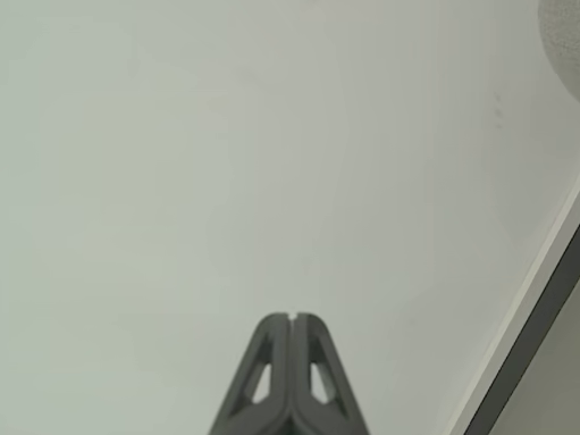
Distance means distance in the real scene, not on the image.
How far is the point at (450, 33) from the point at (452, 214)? roughly 202mm
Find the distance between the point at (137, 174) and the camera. roughly 645mm
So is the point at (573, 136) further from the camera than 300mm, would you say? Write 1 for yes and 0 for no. 1
